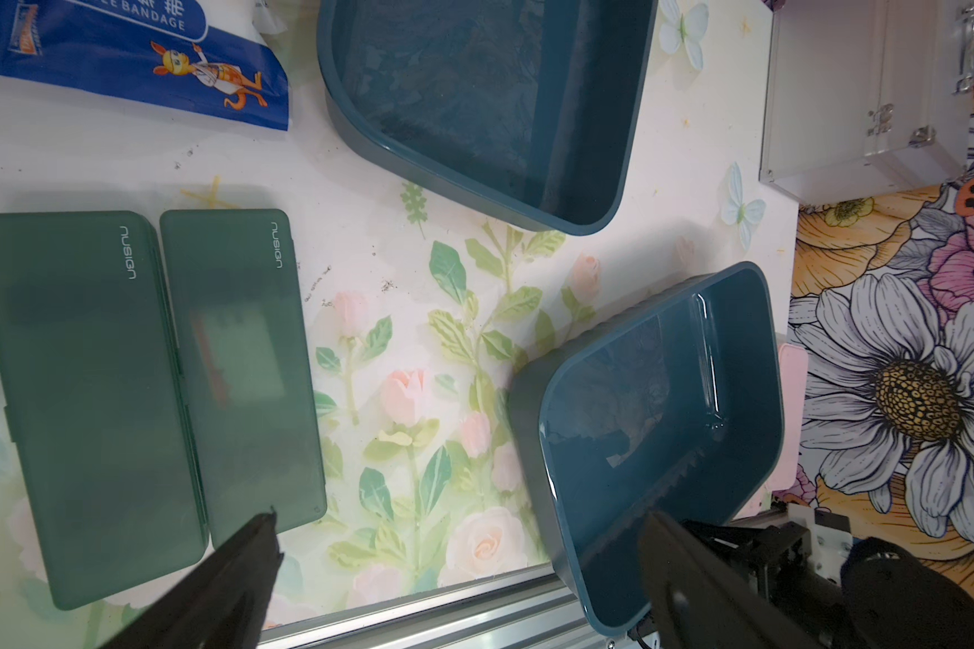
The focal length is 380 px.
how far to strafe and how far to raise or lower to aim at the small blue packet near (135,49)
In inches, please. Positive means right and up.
[-7.0, +4.7]
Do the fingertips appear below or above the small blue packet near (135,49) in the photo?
below
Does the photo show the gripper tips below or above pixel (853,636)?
above
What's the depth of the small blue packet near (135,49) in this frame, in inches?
8.0
